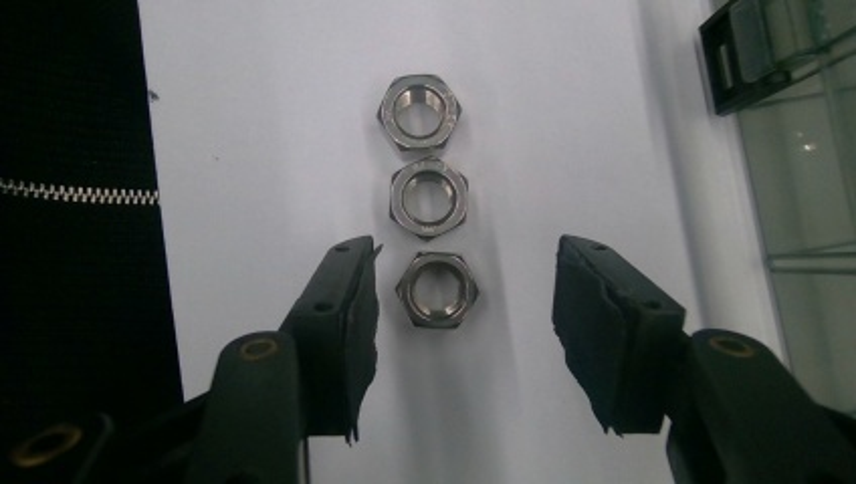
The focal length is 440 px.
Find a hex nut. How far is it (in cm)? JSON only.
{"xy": [426, 170], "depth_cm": 12.0}
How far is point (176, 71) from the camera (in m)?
0.13
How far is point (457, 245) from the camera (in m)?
0.13
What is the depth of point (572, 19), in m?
0.13
